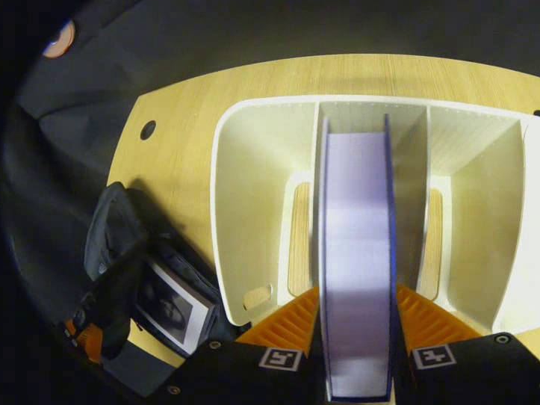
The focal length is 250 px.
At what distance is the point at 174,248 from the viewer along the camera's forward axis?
1.260 feet

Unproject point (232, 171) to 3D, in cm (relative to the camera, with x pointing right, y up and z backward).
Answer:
(-3.6, 3.2, -22.2)

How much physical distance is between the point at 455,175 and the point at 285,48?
0.376m

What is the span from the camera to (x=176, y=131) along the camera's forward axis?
18.55 inches

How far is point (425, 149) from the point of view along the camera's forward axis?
13.6cm

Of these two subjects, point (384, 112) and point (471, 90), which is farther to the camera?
point (471, 90)

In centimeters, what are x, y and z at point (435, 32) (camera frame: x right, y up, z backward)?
(21.4, 29.5, -20.4)

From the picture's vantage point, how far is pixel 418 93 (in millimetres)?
287

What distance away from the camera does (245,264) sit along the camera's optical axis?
25.5 centimetres

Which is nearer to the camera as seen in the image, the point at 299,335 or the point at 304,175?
the point at 299,335

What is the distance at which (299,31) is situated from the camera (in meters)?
0.287

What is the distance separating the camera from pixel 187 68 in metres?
0.429

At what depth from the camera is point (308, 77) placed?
0.369 meters

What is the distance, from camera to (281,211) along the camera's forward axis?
1.104 feet

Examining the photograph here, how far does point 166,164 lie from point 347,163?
0.430 m

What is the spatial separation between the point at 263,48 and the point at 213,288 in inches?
18.24

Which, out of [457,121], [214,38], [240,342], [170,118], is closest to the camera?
[240,342]

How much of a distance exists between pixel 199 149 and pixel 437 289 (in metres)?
0.463

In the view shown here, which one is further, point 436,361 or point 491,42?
point 491,42

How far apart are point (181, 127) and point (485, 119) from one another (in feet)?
1.668

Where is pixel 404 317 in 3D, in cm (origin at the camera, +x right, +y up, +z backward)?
(5.9, -6.6, -9.1)

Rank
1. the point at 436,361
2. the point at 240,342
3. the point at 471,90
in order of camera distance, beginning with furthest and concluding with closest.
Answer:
the point at 471,90, the point at 240,342, the point at 436,361

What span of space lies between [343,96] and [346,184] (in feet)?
0.234
